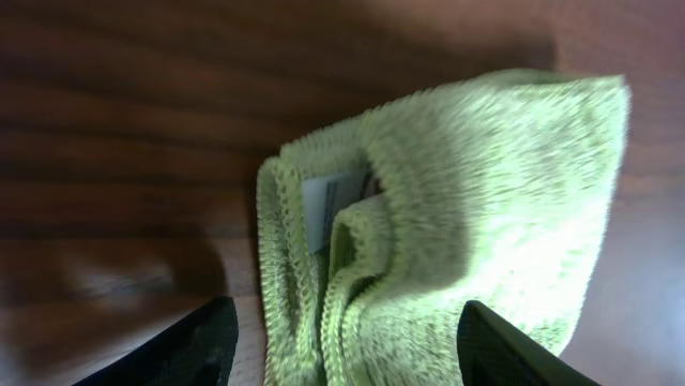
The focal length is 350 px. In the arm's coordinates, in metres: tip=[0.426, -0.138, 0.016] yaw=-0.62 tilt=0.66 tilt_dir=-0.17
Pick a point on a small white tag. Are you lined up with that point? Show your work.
Small white tag: pixel (332, 192)
Spot straight below the gripper: (337, 313)
Error right in the picture ≈ -0.001 m
Error up in the picture ≈ 0.034 m
Picture right, in the arm's axes = (cos(yaw), sin(yaw)) = (cos(-0.62), sin(-0.62)) = (0.814, -0.581)
Picture up, in the arm's axes = (-sin(yaw), cos(yaw)) = (0.581, 0.814)
Move = error right × picture right + error up × picture up = -0.001 × (0.814, -0.581) + 0.034 × (0.581, 0.814) = (0.019, 0.028) m
Goal = tip + move = (0.426, -0.138) + (0.019, 0.028) = (0.445, -0.110) m
Distance to move = √(0.019² + 0.028²) = 0.034 m
Lined up (within 0.02 m)? 0.034 ≥ 0.02, so no
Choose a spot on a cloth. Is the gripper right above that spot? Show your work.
Cloth: pixel (490, 151)
Spot straight below the gripper: (337, 313)
Error right in the picture ≈ 0.037 m
Error up in the picture ≈ 0.045 m
Picture right, in the arm's axes = (cos(yaw), sin(yaw)) = (cos(-0.62), sin(-0.62)) = (0.814, -0.581)
Picture up, in the arm's axes = (-sin(yaw), cos(yaw)) = (0.581, 0.814)
Move = error right × picture right + error up × picture up = 0.037 × (0.814, -0.581) + 0.045 × (0.581, 0.814) = (0.056, 0.015) m
Goal = tip + move = (0.426, -0.138) + (0.056, 0.015) = (0.482, -0.123) m
Distance to move = √(0.056² + 0.015²) = 0.058 m
Lined up (within 0.02 m)? 0.058 ≥ 0.02, so no
